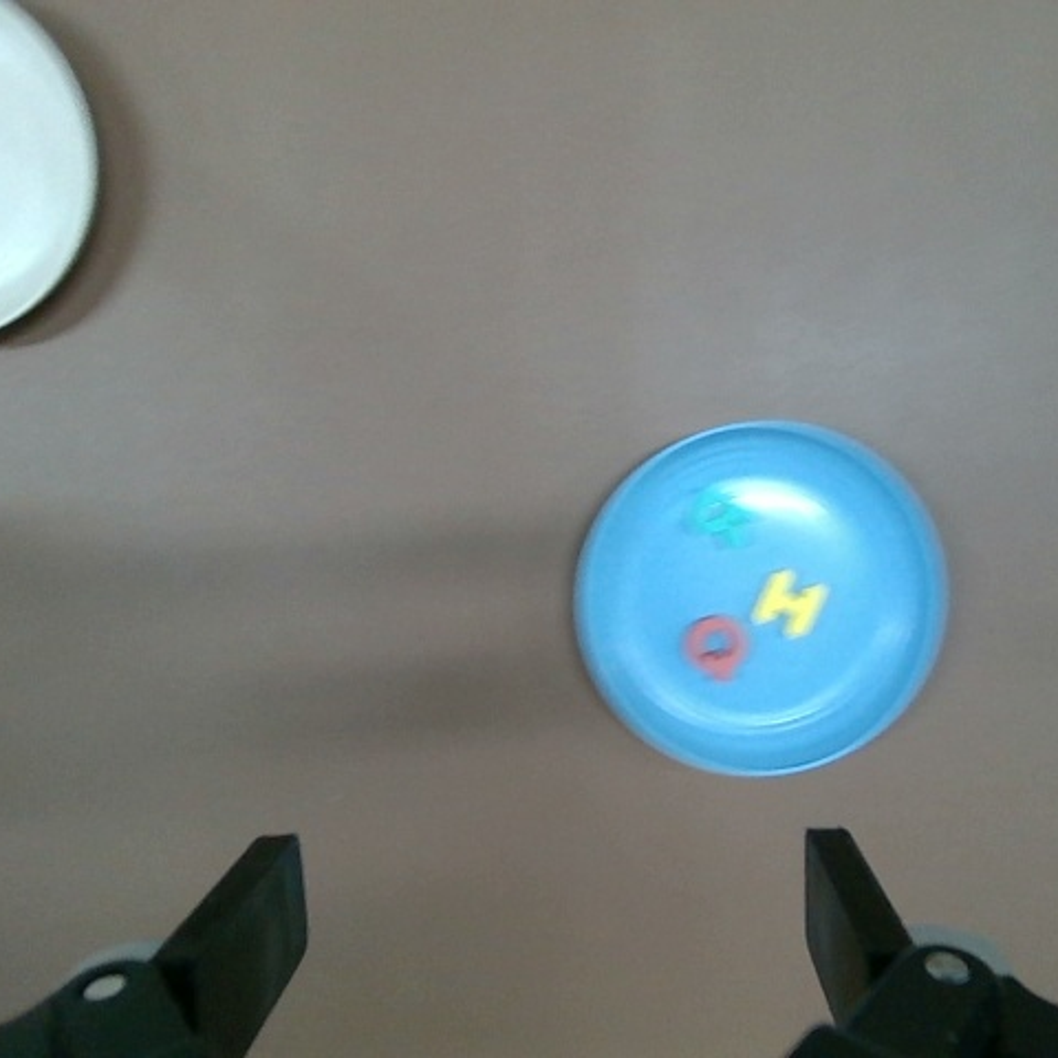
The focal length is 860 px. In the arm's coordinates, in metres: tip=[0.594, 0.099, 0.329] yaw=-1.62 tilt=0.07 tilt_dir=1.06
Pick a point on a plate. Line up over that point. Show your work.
Plate: pixel (871, 530)
Going straight down, the gripper lands at: (623, 589)
Error right in the picture ≈ 0.140 m
Error up in the picture ≈ 0.032 m
Picture right, in the arm's axes = (cos(yaw), sin(yaw)) = (cos(-1.62), sin(-1.62)) = (-0.049, -0.999)
Picture up, in the arm's axes = (-sin(yaw), cos(yaw)) = (0.999, -0.049)
Move = error right * picture right + error up * picture up = 0.140 * (-0.049, -0.999) + 0.032 * (0.999, -0.049) = (0.025, -0.141) m
Goal = tip + move = (0.594, 0.099) + (0.025, -0.141) = (0.619, -0.042) m
Length of the move = sqrt(0.025^2 + (-0.141)^2) = 0.143 m
Lined up before the move (within 0.02 m)? 0.143 >= 0.02, so no
